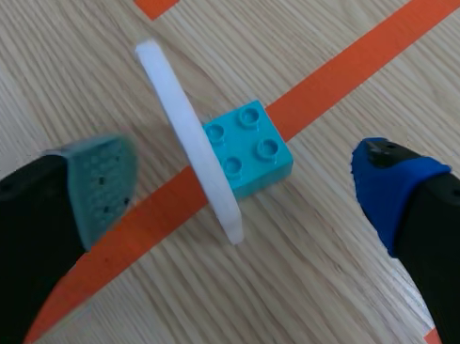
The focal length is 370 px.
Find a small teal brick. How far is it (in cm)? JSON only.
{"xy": [250, 149], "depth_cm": 14.8}
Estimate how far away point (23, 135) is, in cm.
17.7
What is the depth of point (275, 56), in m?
0.190
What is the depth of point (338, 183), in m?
0.166
